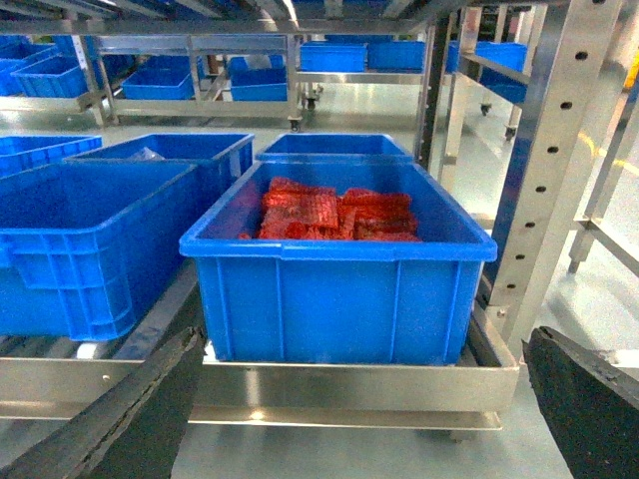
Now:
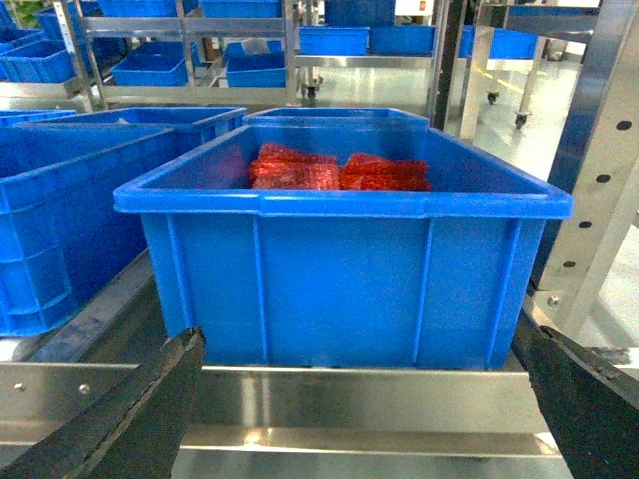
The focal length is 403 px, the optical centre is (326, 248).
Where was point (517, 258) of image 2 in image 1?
[461, 287]
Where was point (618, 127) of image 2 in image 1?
[537, 190]
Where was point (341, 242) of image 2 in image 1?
[337, 276]
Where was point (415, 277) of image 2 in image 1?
[389, 300]
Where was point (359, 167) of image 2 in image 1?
[354, 199]
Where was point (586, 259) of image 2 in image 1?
[522, 283]
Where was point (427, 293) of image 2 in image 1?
[398, 311]
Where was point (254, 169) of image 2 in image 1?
[266, 200]
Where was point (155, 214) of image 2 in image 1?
[207, 257]
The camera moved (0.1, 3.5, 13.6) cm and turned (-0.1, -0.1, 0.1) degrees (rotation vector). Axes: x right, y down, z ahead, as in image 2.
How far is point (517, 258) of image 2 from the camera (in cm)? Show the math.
Same point in image 1: (461, 287)
Lens distortion: small
Corrected for the turn = (461, 287) rotated by (0.1, 0.1, -0.1) degrees = (462, 286)
Shift in x = 462 - 517 = -55 px
Pixels from centre = 462 - 326 = 136 px
Depth = (focal length × move right - pixels from centre × move ahead) / shift = (403 × 0.1 - 136 × 13.6) / (-55) = (40.3 - 1849.6) / (-55) = -1809.3 / (-55) = 32.9 cm
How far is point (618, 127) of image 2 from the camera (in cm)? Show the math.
Same point in image 1: (537, 190)
Lens distortion: small
Corrected for the turn = (537, 190) rotated by (0.1, 0.1, -0.1) degrees = (538, 189)
Shift in x = 538 - 618 = -80 px
Pixels from centre = 538 - 326 = 212 px
Depth = (focal length × move right - pixels from centre × move ahead) / shift = (403 × 0.1 - 212 × 13.6) / (-80) = (40.3 - 2883.2) / (-80) = -2842.9 / (-80) = 35.5 cm
